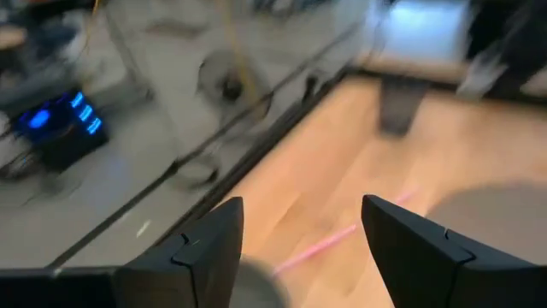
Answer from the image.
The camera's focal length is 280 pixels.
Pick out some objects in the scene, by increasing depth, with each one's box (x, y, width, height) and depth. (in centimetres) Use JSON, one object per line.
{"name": "gray round object", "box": [230, 260, 59, 48], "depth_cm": 36.3}
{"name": "gray round object", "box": [426, 183, 121, 81], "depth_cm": 38.1}
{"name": "pink stick", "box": [274, 191, 141, 84], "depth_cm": 39.7}
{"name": "gray fan", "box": [197, 50, 75, 87], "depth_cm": 192.0}

